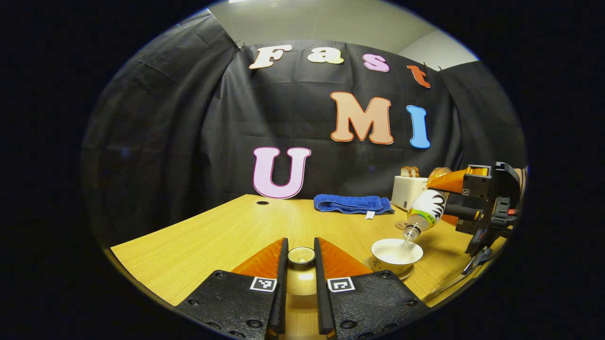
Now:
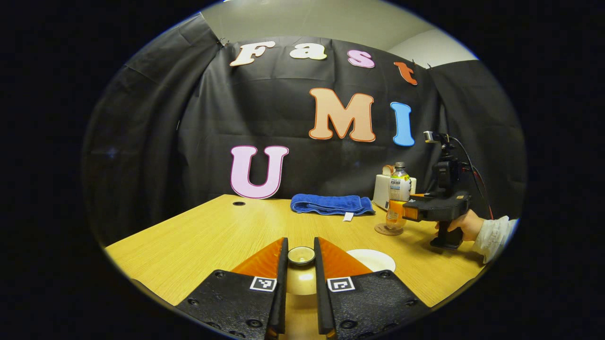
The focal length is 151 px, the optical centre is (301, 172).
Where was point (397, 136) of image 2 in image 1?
[414, 139]
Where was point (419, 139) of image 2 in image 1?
[434, 141]
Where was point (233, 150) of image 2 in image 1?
[256, 151]
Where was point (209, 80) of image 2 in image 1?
[229, 82]
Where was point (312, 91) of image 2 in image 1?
[332, 95]
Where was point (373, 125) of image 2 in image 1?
[391, 128]
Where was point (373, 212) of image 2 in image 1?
[393, 211]
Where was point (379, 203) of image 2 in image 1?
[397, 203]
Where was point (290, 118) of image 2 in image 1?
[312, 121]
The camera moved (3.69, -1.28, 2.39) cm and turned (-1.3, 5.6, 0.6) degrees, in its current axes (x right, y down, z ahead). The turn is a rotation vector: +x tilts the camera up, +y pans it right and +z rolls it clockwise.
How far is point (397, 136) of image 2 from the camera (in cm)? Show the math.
Match in image 1: (414, 139)
Lens distortion: too large to triangulate
Depth by eye ≈ 72.4 cm
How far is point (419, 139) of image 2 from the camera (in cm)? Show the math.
Match in image 1: (434, 141)
Lens distortion: too large to triangulate
Depth by eye ≈ 71.4 cm
